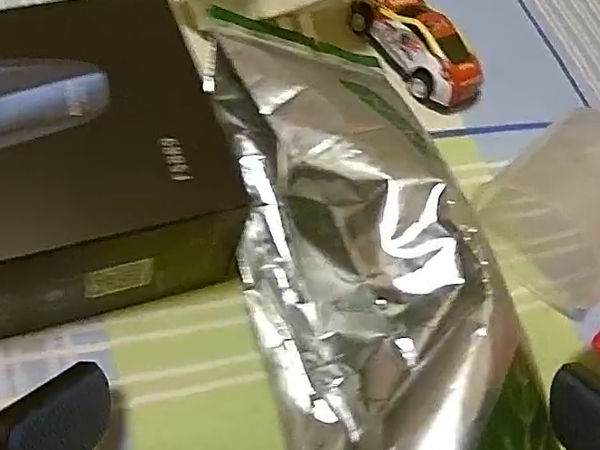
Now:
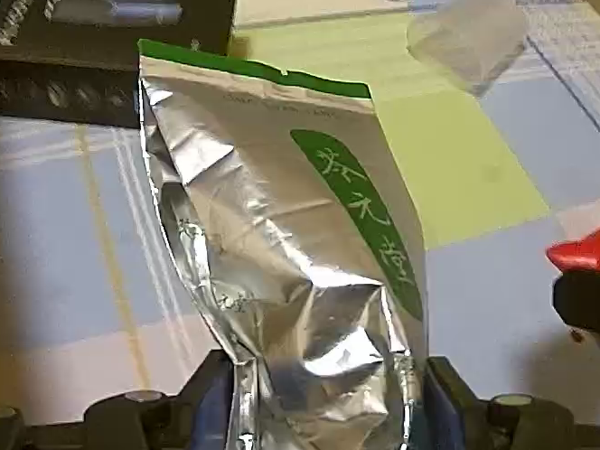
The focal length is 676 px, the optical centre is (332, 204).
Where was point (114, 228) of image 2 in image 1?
out of view
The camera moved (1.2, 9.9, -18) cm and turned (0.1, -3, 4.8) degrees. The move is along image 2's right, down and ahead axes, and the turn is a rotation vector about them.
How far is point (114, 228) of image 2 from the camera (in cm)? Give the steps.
In image 1: out of view, so can't triangulate
Depth by eye ~ 29.4 cm
